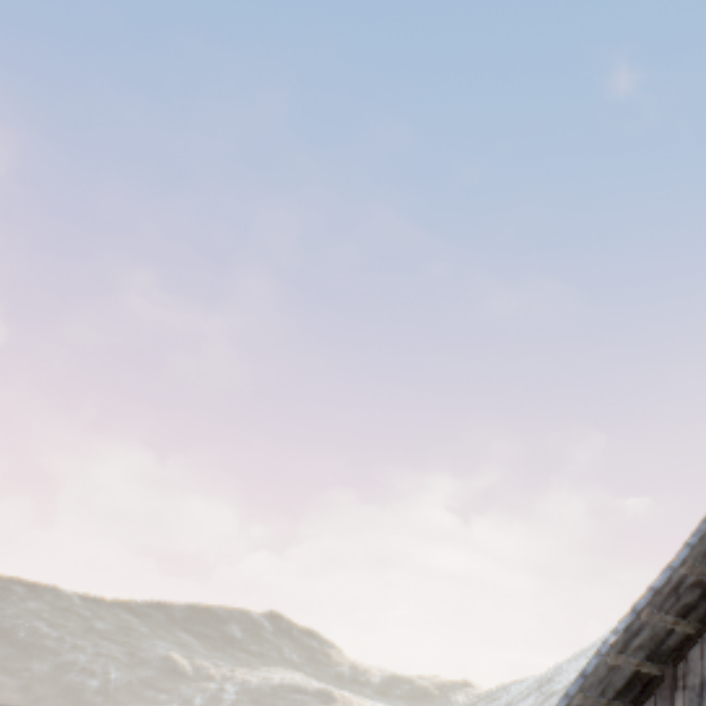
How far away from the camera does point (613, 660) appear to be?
6128 millimetres

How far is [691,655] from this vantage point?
610 centimetres

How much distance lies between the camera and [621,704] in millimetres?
6396

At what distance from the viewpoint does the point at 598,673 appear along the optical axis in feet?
20.4
